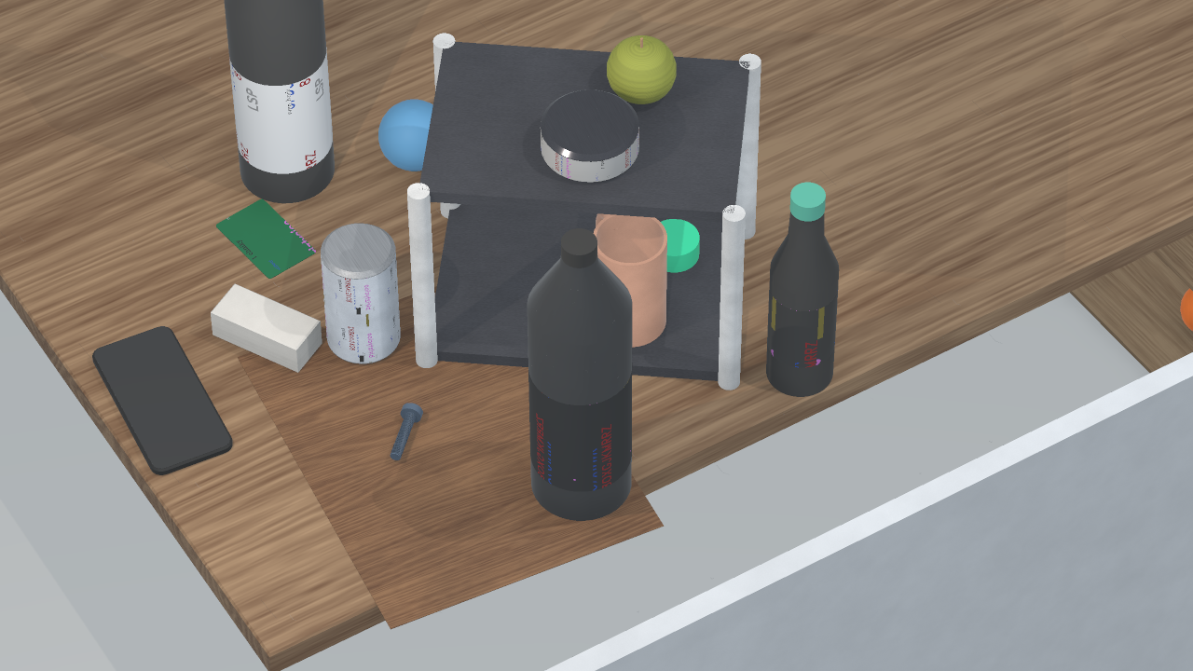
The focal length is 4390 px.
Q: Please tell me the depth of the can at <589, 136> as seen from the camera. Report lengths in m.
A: 3.76 meters
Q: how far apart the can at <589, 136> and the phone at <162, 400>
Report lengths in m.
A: 0.46 meters
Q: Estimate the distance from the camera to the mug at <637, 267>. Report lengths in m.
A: 3.85 meters
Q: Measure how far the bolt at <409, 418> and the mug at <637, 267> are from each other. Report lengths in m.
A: 0.24 meters
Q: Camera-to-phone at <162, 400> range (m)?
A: 3.89 meters
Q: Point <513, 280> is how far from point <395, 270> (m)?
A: 0.15 meters
